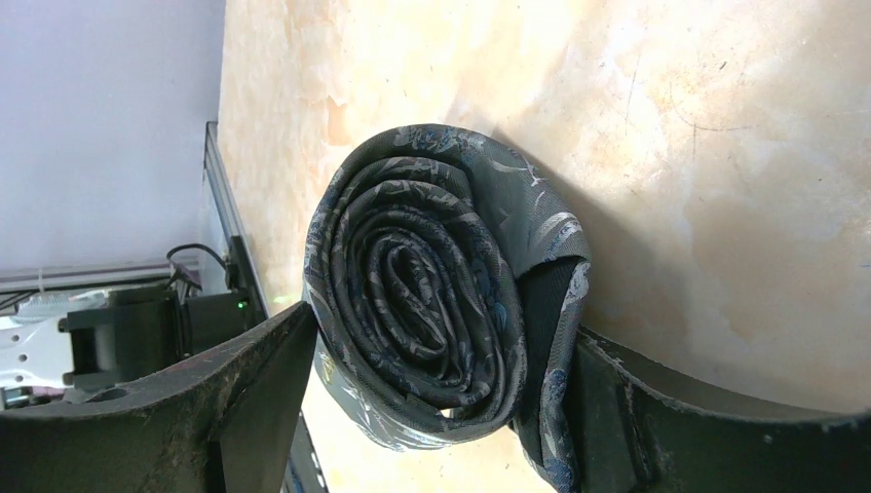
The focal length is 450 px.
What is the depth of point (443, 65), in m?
0.18
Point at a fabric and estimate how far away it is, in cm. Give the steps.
Pixel: (443, 221)
Edge pixels: (437, 447), (454, 127)
Size in pixels = sqrt((454 - 437)^2 + (447 - 127)^2) = 320 px
Physical size ≈ 9.9 cm
Distance from the camera = focal length * physical size / size in pixels = 450 * 9.9 / 320 = 13.9 cm
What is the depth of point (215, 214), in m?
0.62
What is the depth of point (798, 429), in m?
0.04
